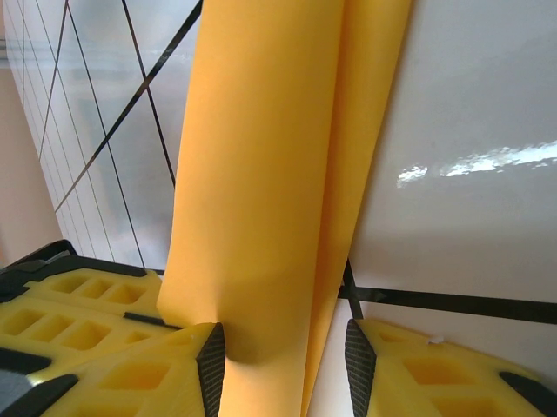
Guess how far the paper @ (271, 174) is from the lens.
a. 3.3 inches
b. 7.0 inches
a
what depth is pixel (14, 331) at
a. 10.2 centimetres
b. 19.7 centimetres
a
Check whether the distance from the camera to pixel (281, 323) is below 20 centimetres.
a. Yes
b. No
a
